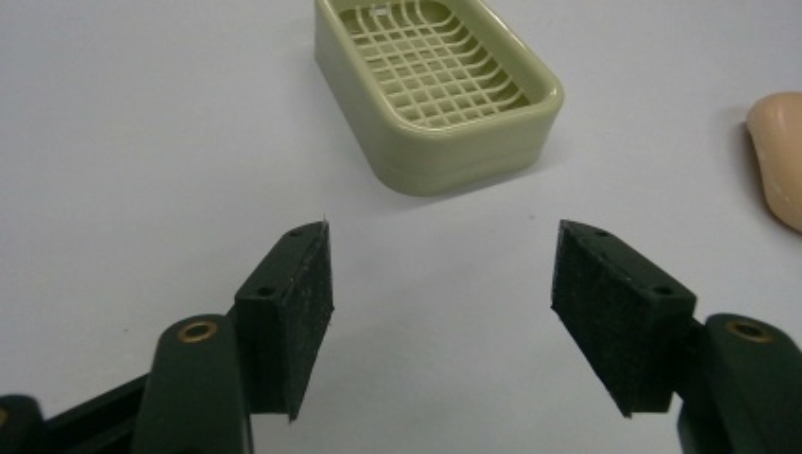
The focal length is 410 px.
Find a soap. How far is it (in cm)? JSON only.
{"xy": [780, 157], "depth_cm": 18.8}
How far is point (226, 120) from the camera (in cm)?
19.2
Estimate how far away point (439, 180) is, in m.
0.173
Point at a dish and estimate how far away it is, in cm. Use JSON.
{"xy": [435, 89], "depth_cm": 19.6}
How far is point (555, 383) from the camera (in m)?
0.139
